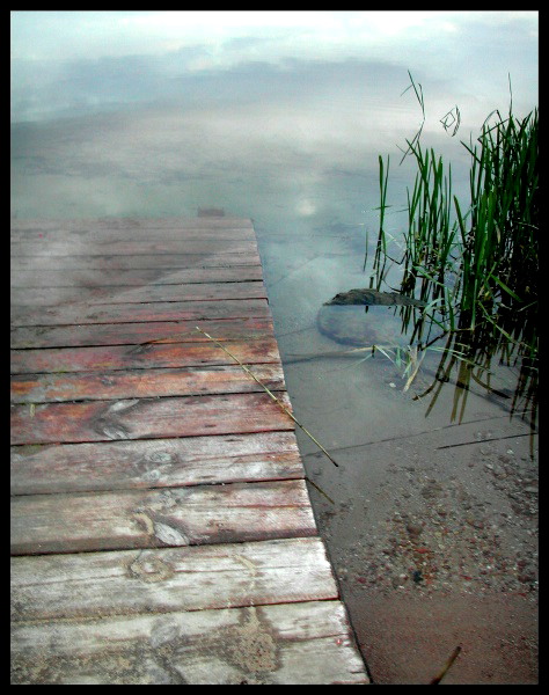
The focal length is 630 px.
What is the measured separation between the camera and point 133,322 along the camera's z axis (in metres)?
2.10

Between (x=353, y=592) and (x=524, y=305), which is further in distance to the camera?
(x=524, y=305)

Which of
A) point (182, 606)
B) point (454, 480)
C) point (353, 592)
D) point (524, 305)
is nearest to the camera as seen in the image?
point (182, 606)

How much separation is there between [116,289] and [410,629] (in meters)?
1.61

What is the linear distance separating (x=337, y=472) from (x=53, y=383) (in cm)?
82

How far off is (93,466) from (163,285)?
1.14m

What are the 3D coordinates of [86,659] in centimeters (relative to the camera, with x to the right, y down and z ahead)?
(-29, 49, 98)

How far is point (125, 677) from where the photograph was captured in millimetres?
959

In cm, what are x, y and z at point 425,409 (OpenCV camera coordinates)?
(49, 20, 202)

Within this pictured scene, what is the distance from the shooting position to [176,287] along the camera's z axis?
2.40 m

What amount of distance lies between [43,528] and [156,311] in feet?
3.56

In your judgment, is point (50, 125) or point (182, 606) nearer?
point (182, 606)

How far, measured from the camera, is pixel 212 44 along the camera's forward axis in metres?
9.56

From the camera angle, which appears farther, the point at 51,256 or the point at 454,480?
the point at 51,256

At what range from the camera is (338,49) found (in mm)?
9297

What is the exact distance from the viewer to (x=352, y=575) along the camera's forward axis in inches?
55.0

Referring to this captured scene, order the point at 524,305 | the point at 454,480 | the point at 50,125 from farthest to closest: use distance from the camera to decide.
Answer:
the point at 50,125 → the point at 524,305 → the point at 454,480

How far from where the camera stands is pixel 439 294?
2.76 m

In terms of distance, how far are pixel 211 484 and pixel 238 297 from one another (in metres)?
1.10

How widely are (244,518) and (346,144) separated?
4.56 metres

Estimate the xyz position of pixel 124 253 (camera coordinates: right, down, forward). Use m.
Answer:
(-0.65, -0.41, 2.73)

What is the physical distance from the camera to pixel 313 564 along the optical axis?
1.16 m

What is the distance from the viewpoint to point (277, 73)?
25.5 feet
